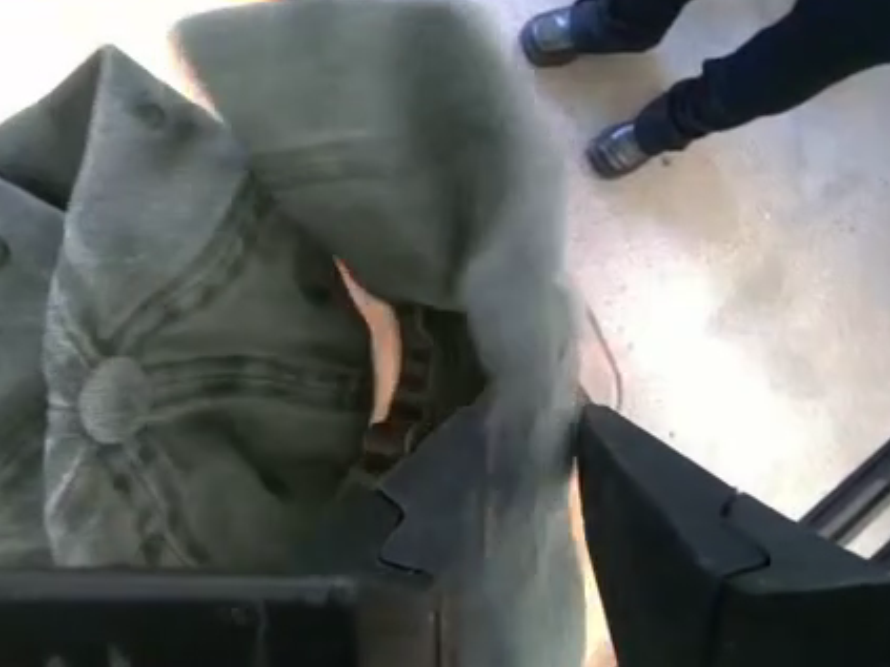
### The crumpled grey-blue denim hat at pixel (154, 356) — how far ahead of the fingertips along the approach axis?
3.4 centimeters

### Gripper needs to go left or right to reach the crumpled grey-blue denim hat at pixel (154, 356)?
left

